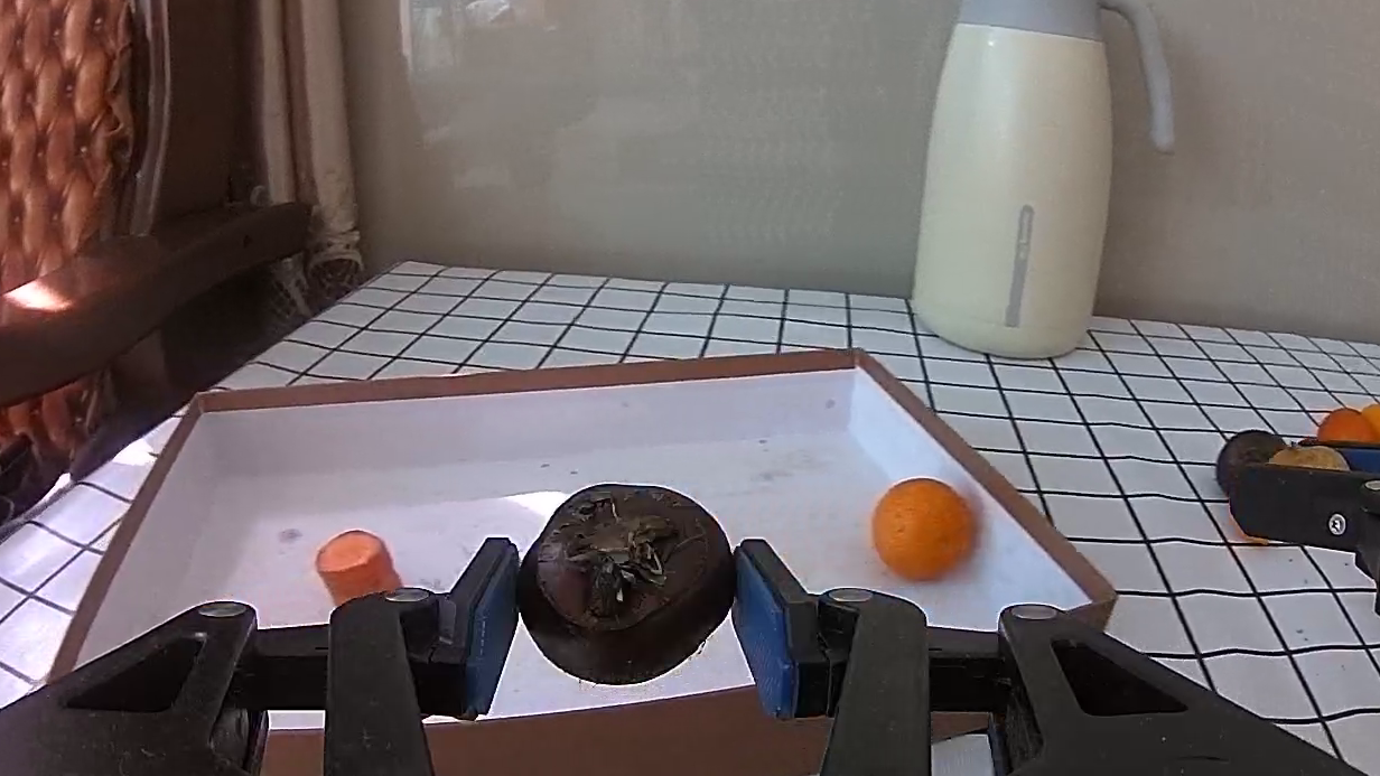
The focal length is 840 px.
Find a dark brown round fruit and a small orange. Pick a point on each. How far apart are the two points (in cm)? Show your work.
Dark brown round fruit: pixel (625, 582), depth ≈ 13.1 cm
Small orange: pixel (1346, 421), depth ≈ 35.4 cm
Difference in the image plane ≈ 42.0 cm
Depth difference = 35.4 - 13.1 = 22.3 cm
Total distance = √(difference in the image plane² + depth difference²) = √(42.0² + 22.3²) = 47.6 cm
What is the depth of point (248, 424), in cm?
36.9
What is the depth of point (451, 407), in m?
0.387
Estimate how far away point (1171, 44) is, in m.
0.529
